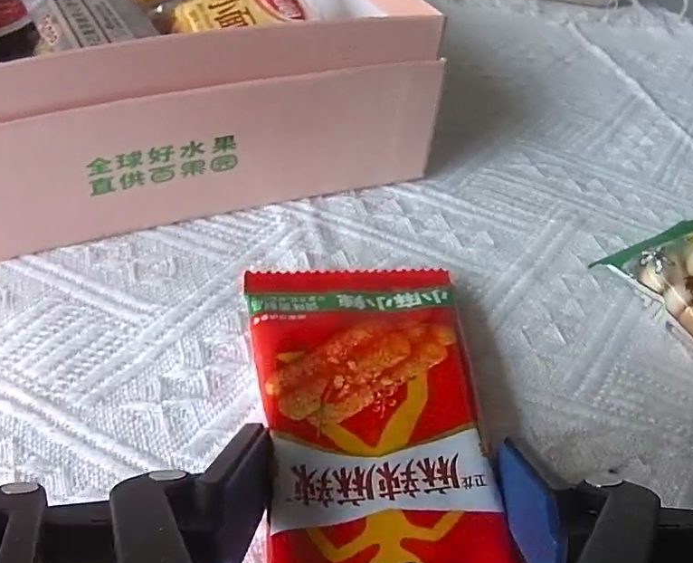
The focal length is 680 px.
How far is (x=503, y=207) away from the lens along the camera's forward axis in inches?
10.09

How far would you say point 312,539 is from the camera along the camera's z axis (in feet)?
0.429

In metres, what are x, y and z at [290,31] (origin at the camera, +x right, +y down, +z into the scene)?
(-0.017, -0.076, 0.197)

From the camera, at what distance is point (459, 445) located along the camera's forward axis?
14.7 cm

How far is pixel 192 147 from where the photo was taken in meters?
0.208

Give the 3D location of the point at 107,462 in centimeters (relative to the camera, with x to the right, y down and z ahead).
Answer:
(-6.1, 4.5, 15.9)

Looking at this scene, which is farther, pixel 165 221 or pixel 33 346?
pixel 165 221

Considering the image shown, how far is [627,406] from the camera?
0.625 ft

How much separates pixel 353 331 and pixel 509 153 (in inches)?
5.98

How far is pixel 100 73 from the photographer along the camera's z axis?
179 mm

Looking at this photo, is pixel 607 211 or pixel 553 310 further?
pixel 607 211

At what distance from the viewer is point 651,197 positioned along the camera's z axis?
279 millimetres

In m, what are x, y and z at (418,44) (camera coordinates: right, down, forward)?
(0.024, -0.080, 0.218)

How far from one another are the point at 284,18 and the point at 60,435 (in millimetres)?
161

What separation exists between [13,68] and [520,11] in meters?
0.359

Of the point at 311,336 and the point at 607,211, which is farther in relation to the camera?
the point at 607,211

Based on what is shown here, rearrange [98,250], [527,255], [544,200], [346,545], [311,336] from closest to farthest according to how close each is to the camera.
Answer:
[346,545], [311,336], [98,250], [527,255], [544,200]

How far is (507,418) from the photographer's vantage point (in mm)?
184

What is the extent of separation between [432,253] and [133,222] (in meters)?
0.102

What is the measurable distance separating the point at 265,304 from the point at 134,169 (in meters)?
0.064

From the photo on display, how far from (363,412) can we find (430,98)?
129mm

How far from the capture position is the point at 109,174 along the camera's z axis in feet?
0.658

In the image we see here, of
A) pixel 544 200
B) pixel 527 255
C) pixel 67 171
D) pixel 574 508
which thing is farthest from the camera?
pixel 544 200
